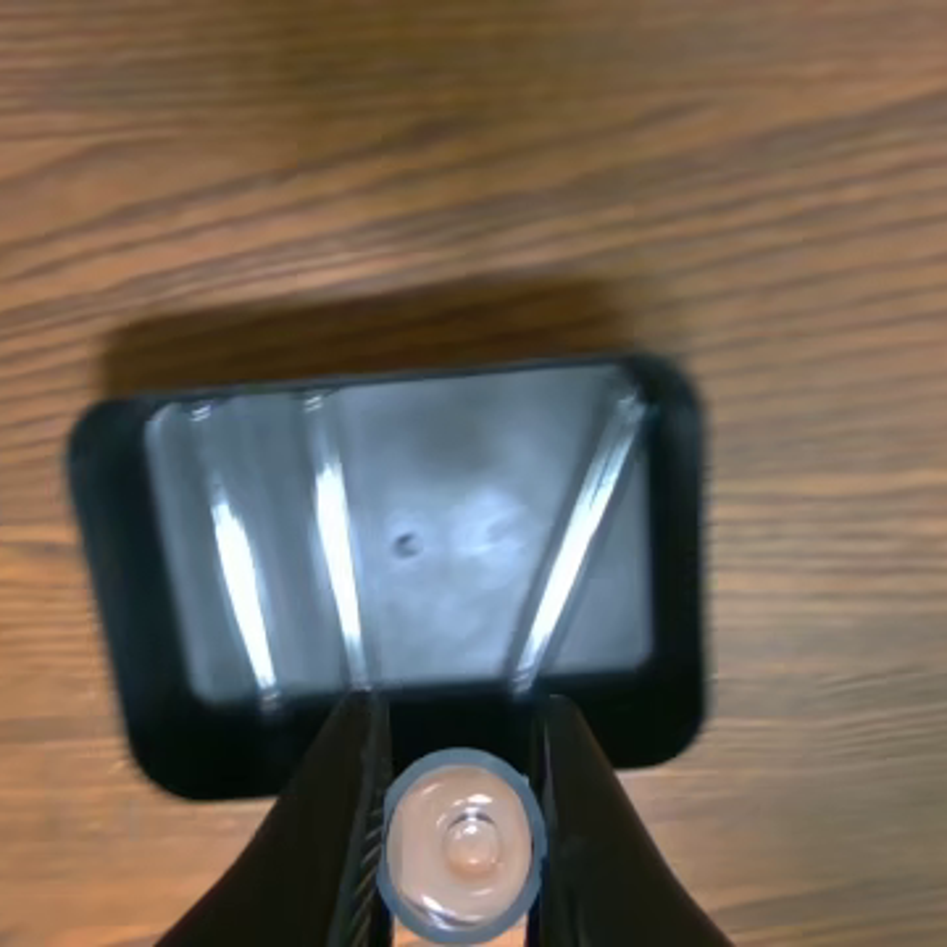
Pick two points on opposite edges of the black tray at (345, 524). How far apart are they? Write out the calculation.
True size ≈ 18.3 cm
Edge pixels: (97, 602), (700, 555)
Size in pixels = sqrt((700 - 97)^2 + (602 - 555)^2) = 605 px
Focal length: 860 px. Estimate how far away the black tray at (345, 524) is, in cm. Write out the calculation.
Distance from the camera = focal length * true size / size in pixels = 860 * 18.3 / 605 = 26.0 cm
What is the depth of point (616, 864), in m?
0.066
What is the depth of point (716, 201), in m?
0.268
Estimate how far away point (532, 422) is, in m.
0.281
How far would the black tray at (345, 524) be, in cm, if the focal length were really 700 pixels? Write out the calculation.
Distance from the camera = focal length * true size / size in pixels = 700 * 18.3 / 605 = 21.2 cm
